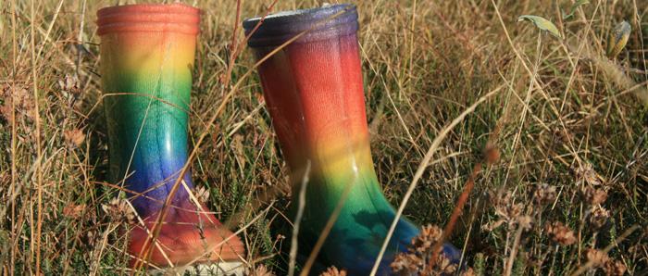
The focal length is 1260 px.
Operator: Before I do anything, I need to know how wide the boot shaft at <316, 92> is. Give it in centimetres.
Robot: 8.8 centimetres
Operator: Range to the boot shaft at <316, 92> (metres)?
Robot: 1.128 metres
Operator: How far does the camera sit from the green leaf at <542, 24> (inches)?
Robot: 45.6 inches
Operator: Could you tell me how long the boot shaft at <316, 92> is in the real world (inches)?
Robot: 6.5 inches
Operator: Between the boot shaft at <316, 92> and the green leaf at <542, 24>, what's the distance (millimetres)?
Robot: 219 millimetres
